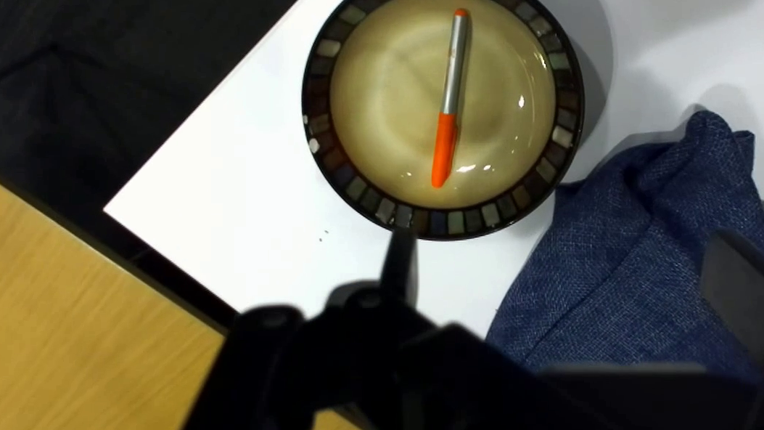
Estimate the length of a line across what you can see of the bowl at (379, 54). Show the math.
True size ~ 19.5 cm
Edges: (302, 102), (583, 102)
Apparent size = 583 - 302 = 281 px
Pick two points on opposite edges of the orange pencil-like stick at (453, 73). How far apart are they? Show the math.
True size ~ 13.9 cm
Edges: (440, 186), (461, 9)
Apparent size = sqrt((461 - 440)**2 + (186 - 9)**2) = 178 px
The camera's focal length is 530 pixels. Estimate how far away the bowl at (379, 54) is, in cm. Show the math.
Distance from the camera = focal length * true size / apparent size = 530 * 19.5 / 281 = 36.8 cm
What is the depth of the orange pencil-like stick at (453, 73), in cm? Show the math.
Distance from the camera = focal length * true size / apparent size = 530 * 13.9 / 178 = 41.4 cm
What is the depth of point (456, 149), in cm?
43.8
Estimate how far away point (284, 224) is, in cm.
46.8
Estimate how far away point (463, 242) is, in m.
0.485
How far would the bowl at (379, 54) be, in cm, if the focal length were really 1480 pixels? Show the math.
Distance from the camera = focal length * true size / apparent size = 1480 * 19.5 / 281 = 102.7 cm
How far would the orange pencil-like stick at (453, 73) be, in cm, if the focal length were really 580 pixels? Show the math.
Distance from the camera = focal length * true size / apparent size = 580 * 13.9 / 178 = 45.3 cm
